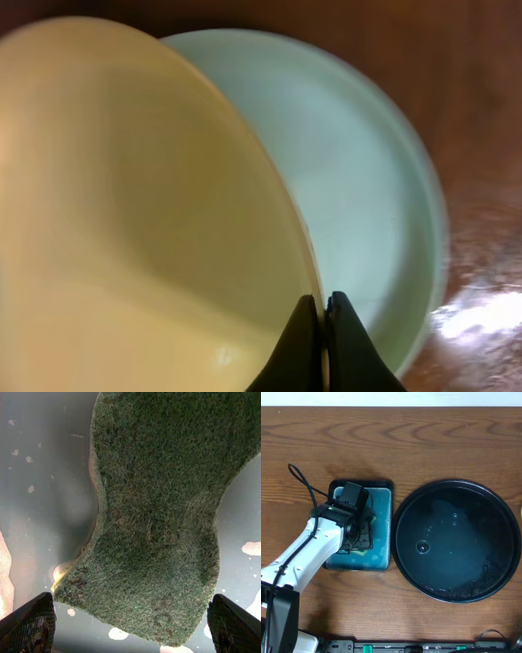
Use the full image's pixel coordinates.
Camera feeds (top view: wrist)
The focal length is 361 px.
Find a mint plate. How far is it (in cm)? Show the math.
Location: (373, 182)
Edge pixels: (253, 29), (431, 310)
Size in pixels = sqrt((431 - 253)^2 + (310 - 29)^2) = 333 px
True size ≈ 15.5 cm
Depth = focal length * true size / size in pixels = 361 * 15.5 / 333 = 16.8 cm
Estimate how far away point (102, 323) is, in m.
0.144
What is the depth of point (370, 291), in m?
0.178
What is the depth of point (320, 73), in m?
0.161
